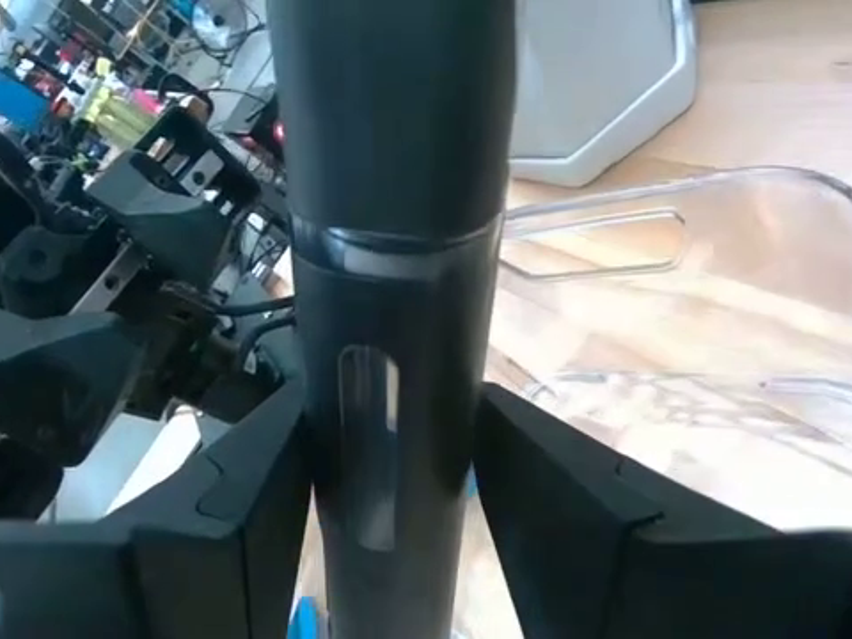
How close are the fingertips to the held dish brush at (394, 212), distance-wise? 56 mm from the fingertips.
